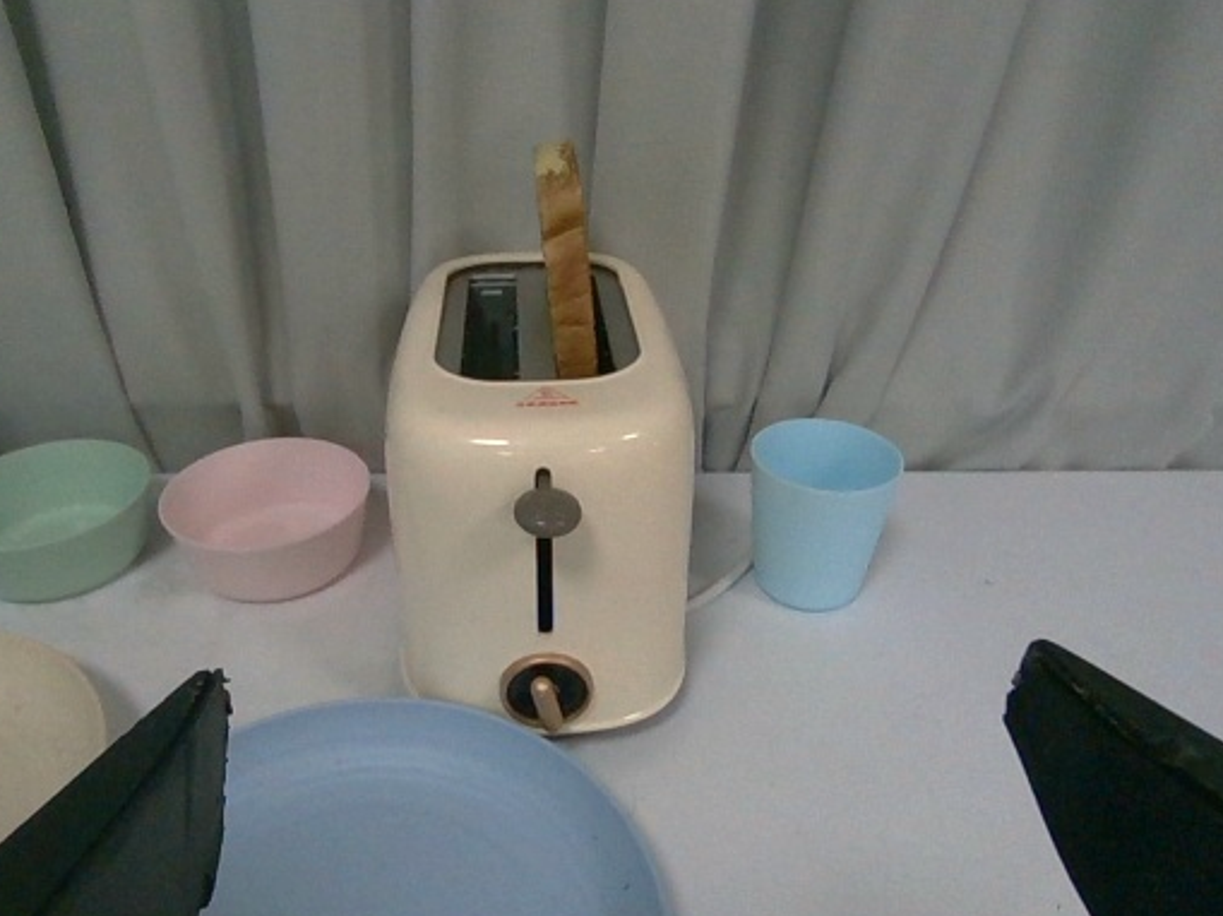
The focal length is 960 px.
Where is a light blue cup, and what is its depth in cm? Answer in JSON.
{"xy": [798, 532], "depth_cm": 48.3}
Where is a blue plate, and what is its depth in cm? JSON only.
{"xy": [424, 864], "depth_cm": 37.4}
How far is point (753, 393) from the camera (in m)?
0.582
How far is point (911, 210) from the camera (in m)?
0.505
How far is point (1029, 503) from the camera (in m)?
0.595
